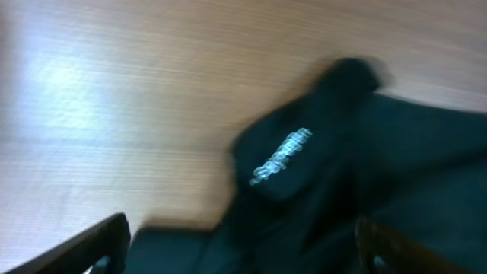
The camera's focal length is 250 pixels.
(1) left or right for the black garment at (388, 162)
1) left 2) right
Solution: 2
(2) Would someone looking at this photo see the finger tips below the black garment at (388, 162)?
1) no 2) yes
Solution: 2
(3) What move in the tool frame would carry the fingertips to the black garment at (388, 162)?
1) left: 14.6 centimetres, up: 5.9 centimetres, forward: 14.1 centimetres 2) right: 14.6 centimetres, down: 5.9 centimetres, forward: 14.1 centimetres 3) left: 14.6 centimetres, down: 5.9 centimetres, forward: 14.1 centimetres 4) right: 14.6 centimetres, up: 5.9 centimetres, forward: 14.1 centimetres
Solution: 2
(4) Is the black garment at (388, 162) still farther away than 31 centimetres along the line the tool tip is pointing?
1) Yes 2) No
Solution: 2
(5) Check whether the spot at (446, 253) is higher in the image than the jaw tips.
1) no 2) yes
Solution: 1
